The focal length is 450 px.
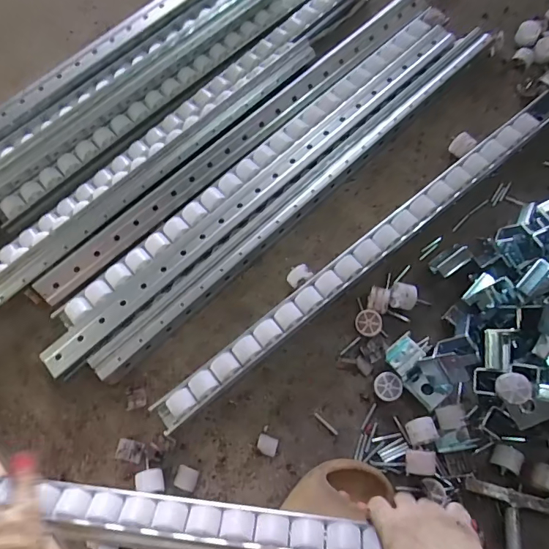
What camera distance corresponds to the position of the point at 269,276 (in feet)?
2.19

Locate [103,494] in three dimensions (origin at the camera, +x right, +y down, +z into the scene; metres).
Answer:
(-0.185, 0.238, 0.487)

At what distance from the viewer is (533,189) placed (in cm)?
68.8

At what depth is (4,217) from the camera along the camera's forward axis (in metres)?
0.73

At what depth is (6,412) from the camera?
24.78 inches

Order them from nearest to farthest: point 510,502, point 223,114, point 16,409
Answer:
point 510,502
point 16,409
point 223,114

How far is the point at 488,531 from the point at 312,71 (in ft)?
2.32

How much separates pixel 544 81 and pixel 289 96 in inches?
16.25

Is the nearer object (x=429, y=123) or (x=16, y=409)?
(x=16, y=409)

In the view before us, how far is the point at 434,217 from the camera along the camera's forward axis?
661 millimetres

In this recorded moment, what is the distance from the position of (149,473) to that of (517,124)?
72.6 cm

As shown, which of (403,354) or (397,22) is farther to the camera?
(397,22)

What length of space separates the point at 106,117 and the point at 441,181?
1.777ft

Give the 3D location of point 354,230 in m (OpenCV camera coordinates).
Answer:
(0.123, -0.068, 0.686)

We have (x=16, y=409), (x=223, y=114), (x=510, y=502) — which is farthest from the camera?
(x=223, y=114)

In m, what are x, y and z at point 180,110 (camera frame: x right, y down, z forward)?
(-0.156, -0.272, 0.747)

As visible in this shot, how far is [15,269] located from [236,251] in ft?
1.02

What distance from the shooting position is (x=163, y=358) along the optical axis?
2.085ft

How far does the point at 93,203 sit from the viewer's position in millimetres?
664

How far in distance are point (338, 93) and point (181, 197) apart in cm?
30.8

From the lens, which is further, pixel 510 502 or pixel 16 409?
pixel 16 409

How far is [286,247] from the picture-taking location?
26.93 inches

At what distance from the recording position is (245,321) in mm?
643
